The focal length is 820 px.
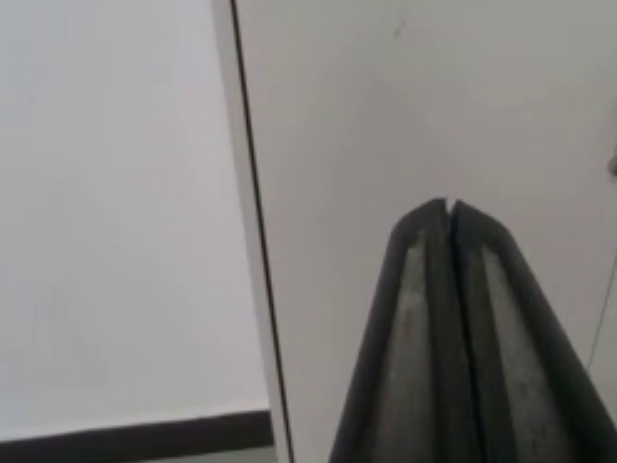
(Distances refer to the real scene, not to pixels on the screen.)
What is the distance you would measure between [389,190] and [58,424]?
645 millimetres

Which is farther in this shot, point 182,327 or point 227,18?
point 182,327

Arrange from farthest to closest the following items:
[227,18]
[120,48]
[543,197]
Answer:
[120,48] > [543,197] > [227,18]

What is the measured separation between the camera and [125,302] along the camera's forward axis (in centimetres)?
84.8

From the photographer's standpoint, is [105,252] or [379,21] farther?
[105,252]

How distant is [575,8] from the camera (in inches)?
15.73

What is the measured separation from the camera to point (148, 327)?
0.87 m

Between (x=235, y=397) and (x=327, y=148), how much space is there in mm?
582

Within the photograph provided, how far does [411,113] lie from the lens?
426mm

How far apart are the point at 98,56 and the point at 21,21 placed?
0.06m

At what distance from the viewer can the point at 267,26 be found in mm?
387

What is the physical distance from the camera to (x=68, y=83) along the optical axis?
0.70 metres

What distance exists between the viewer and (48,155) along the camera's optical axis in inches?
28.98

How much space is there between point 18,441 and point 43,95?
0.45m

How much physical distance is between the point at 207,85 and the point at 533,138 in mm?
334

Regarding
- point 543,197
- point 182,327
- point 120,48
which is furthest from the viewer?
point 182,327

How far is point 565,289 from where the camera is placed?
0.53 meters

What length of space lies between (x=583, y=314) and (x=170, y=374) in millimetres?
518

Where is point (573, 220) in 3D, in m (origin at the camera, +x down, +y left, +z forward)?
(-0.007, -0.163, 0.489)

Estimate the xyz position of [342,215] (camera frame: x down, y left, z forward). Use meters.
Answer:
(-0.009, -0.020, 0.463)

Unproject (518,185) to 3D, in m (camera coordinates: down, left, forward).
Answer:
(-0.026, -0.122, 0.466)

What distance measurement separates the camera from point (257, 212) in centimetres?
44.5
